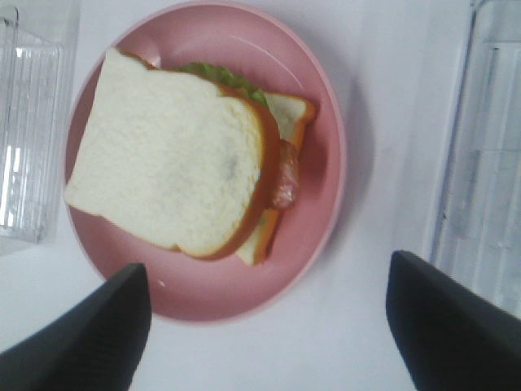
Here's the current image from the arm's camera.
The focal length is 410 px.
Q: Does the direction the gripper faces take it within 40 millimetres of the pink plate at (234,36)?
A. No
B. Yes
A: A
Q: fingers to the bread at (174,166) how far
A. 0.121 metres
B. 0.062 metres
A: A
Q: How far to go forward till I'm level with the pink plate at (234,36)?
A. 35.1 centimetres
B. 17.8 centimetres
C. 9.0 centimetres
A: B
